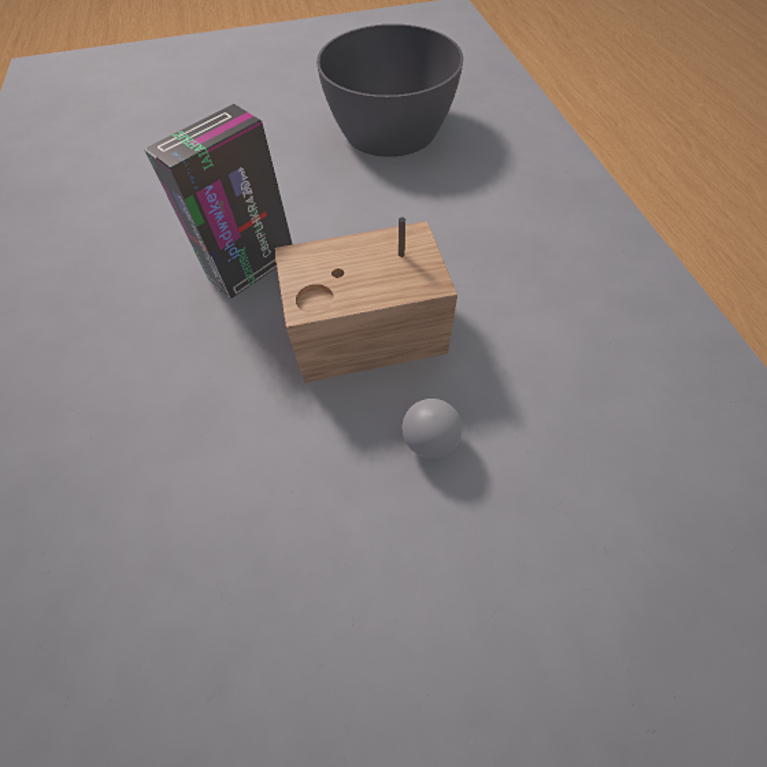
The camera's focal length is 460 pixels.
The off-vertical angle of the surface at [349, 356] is 0°.
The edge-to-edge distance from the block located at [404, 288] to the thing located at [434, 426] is 0.048 m.
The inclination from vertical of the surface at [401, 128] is 16°.
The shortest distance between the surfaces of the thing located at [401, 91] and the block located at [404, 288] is 0.165 m.
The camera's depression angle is 59°.
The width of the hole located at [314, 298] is 0.025 m.
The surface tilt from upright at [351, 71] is 16°.
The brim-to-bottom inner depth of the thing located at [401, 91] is 0.067 m.
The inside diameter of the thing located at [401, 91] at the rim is 0.140 m.
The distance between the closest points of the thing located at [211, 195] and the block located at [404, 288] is 0.047 m.
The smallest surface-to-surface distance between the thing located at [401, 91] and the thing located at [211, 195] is 0.135 m.
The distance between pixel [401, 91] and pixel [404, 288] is 0.360 m.
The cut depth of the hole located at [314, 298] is 0.005 m.
